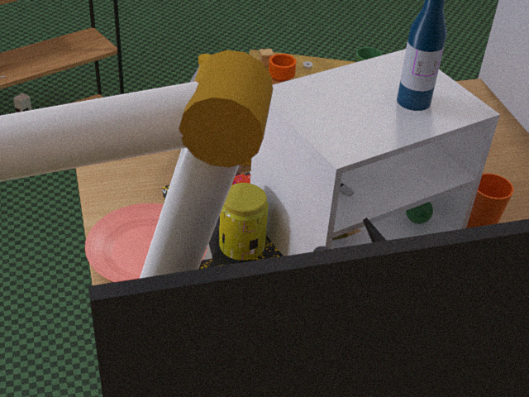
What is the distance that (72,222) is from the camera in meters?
2.728

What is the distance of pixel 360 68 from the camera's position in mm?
1454

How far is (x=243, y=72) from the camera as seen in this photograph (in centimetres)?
88.4

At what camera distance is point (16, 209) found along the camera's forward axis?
276.4 cm

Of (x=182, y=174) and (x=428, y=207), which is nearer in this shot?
(x=182, y=174)

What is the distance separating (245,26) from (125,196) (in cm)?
244.4

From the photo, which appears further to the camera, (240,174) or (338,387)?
(240,174)

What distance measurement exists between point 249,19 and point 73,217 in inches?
64.36

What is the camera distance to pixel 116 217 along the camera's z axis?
1.511 metres

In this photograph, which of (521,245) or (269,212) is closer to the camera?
(521,245)

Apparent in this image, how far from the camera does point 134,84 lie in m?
3.418

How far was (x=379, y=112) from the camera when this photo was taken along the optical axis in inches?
52.91

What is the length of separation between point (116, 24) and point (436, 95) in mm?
1808

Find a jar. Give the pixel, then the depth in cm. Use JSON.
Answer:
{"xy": [244, 222], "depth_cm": 139.7}

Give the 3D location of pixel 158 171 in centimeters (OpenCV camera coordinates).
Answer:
(-22.4, -5.7, 165.8)

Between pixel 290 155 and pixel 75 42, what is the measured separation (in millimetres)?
1925

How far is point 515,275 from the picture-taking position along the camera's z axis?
3.009 feet

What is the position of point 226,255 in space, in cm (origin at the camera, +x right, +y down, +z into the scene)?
(-7.0, 10.5, 146.4)
